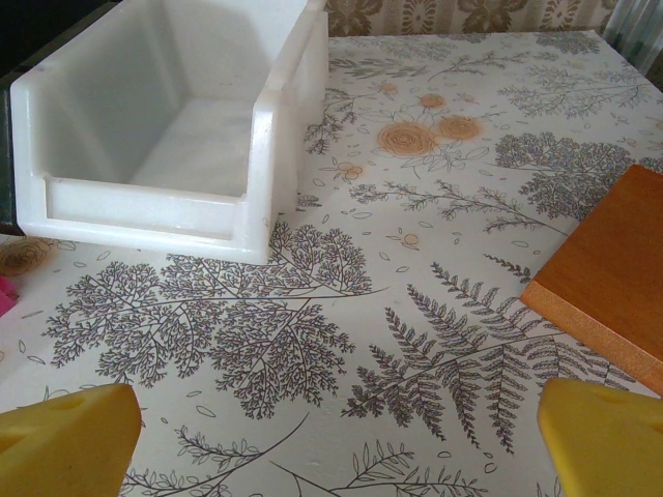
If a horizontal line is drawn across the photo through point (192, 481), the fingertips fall above it.
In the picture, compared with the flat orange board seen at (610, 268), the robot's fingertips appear lower.
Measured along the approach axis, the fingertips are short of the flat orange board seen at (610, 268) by 9.4 centimeters.
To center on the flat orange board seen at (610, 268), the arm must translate right.
